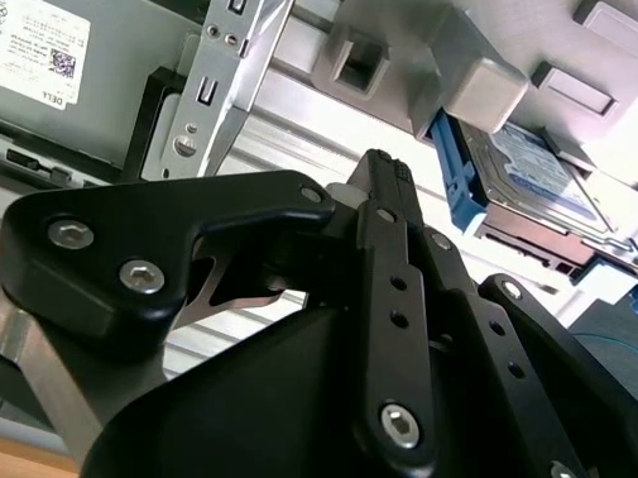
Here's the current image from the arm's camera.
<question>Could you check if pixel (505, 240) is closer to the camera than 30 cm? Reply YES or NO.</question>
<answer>YES</answer>
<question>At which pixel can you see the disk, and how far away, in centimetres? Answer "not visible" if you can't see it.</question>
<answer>(536, 171), 28.6 cm</answer>
